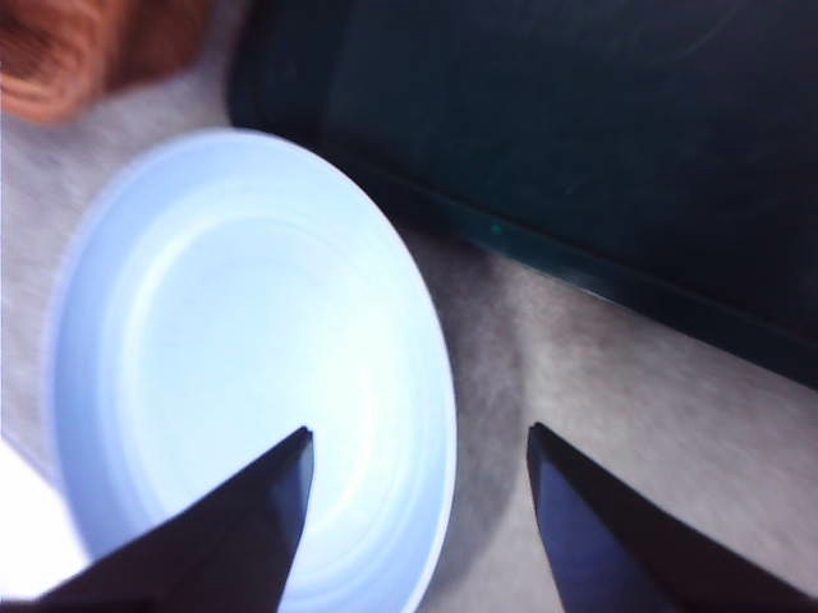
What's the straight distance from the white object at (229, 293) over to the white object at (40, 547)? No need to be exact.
19 cm.

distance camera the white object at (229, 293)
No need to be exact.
24 cm.

